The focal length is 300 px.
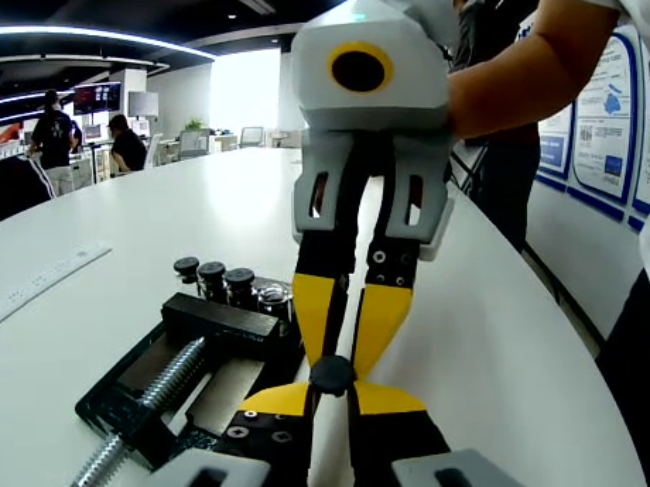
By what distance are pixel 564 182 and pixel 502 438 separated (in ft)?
8.104

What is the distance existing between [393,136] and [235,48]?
633.2 cm

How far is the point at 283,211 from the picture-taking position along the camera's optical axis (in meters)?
0.521

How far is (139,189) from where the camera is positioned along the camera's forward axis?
0.685 metres

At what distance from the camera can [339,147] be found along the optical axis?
15.5cm

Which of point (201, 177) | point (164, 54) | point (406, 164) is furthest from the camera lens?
point (164, 54)

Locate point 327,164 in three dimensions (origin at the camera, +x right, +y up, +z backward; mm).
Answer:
(1, 42, -155)

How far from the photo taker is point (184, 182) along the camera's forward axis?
29.49 inches

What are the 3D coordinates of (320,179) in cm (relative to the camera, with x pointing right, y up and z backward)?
(-0.3, 3.4, -15.7)

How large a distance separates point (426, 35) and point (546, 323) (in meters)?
0.274

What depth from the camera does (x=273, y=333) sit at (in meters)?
0.163

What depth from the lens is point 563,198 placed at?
1.771 m

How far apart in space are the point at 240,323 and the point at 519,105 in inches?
11.16

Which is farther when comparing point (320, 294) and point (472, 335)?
point (472, 335)

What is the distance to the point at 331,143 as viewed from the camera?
0.157 metres

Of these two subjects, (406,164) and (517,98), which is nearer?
(406,164)

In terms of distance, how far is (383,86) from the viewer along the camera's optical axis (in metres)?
0.116

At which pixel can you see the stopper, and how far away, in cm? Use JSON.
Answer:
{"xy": [331, 373], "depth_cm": 11.6}
